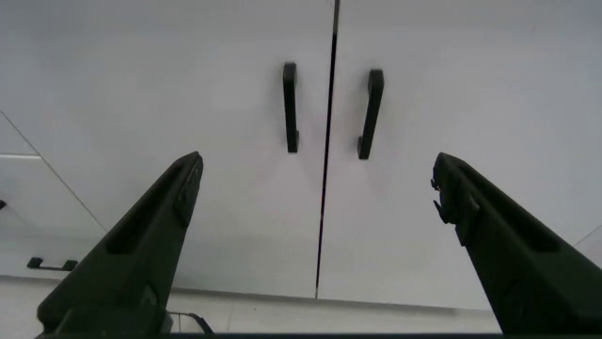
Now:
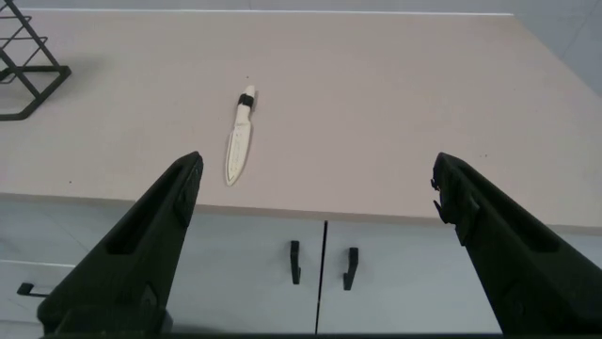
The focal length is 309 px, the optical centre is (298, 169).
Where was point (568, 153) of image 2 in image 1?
out of view
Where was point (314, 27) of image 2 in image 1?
out of view
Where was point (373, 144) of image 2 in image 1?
out of view
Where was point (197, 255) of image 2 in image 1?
[154, 112]
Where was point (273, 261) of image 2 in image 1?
[260, 114]
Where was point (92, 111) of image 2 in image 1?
out of view
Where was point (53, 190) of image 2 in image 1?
out of view
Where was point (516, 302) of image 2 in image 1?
on the gripper
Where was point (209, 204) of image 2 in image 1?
out of view
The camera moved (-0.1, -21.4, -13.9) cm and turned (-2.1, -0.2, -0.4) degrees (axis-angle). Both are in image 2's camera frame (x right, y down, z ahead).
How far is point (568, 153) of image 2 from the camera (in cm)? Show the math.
In image 1: out of view, so can't triangulate
Estimated depth ≈ 39.1 cm
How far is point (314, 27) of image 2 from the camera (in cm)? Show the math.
In image 1: out of view, so can't triangulate
Estimated depth ≈ 58.1 cm
